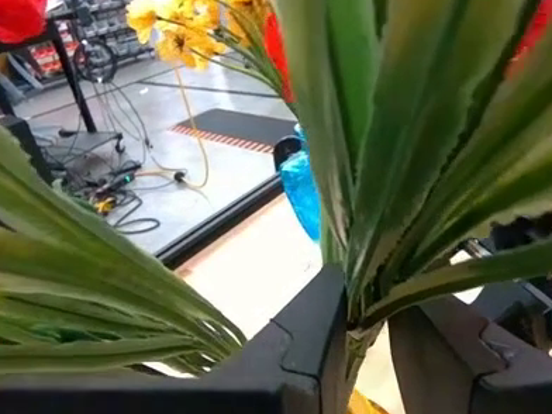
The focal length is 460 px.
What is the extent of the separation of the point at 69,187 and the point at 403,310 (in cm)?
316.2

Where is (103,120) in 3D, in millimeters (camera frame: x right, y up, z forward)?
(-1357, 690, 3777)

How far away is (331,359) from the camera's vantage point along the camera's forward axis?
0.221ft

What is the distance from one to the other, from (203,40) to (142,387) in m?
0.333

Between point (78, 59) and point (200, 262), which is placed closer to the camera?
point (200, 262)

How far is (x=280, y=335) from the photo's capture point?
70mm

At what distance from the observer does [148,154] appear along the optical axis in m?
3.255

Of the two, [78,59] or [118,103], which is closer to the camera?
[78,59]

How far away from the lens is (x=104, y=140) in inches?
135.58

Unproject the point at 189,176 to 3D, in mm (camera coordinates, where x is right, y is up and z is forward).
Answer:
(-511, 182, 2815)

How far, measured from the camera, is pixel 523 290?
0.214 meters

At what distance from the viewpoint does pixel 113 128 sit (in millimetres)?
3661

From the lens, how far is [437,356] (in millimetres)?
68

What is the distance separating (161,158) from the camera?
316.3 cm

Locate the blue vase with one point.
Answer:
(303, 189)

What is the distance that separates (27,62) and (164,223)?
1.919 metres

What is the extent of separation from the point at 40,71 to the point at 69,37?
0.418 metres

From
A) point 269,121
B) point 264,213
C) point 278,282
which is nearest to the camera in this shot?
point 278,282
